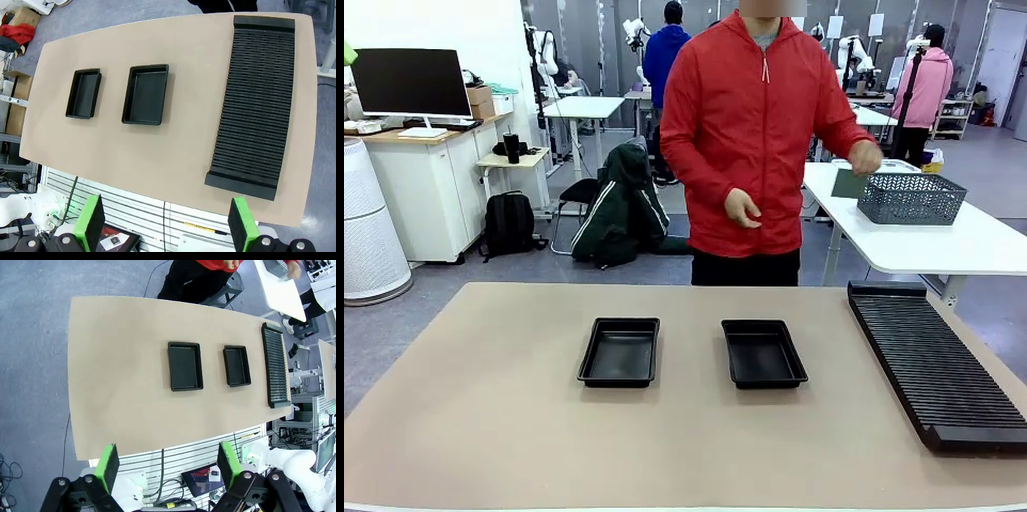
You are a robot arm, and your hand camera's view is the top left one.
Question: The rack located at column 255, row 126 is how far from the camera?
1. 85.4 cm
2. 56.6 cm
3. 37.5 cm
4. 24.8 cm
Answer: 2

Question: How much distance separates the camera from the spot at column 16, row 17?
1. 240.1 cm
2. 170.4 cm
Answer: 1

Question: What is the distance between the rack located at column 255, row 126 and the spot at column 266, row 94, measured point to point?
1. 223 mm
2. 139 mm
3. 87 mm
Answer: 3

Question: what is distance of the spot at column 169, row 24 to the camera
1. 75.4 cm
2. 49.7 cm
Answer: 1

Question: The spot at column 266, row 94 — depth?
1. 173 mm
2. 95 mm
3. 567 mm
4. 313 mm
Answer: 3

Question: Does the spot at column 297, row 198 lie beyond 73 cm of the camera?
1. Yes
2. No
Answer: 2

